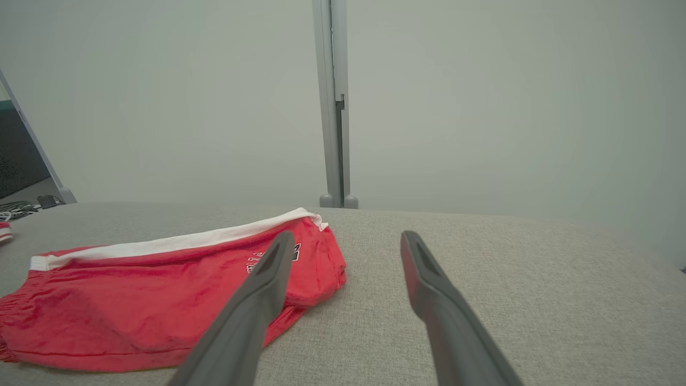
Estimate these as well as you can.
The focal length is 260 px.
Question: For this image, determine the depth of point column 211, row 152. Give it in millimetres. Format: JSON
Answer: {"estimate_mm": 761}

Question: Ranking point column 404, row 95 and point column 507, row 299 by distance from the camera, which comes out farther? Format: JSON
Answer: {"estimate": "point column 404, row 95"}

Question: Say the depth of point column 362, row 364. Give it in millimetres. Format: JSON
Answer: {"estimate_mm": 197}

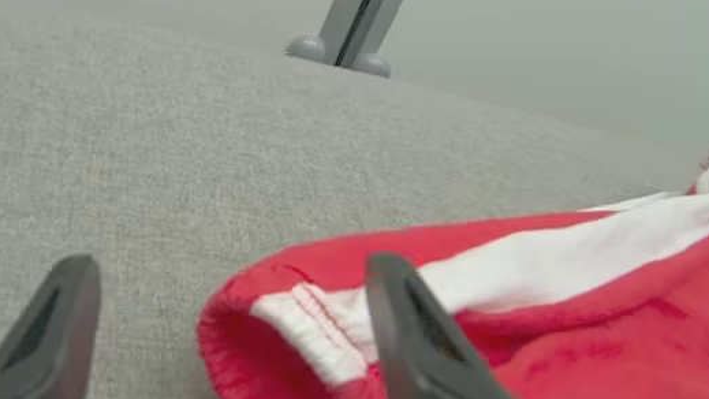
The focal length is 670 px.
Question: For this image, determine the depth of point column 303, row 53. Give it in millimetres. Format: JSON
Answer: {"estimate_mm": 689}

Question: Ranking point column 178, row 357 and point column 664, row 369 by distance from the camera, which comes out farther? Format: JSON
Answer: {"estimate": "point column 664, row 369"}

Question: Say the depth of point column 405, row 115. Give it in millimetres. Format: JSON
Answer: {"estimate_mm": 338}

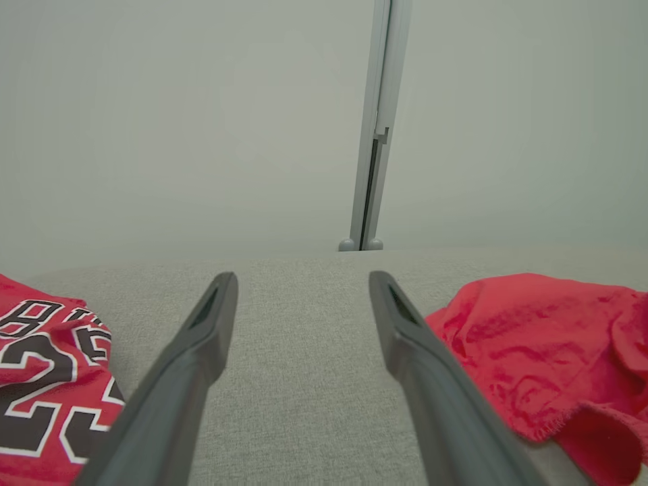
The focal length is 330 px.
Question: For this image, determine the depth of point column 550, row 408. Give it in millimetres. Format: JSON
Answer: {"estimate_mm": 223}

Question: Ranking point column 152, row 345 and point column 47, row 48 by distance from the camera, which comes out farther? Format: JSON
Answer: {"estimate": "point column 47, row 48"}

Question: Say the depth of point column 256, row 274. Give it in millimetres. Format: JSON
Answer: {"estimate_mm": 414}

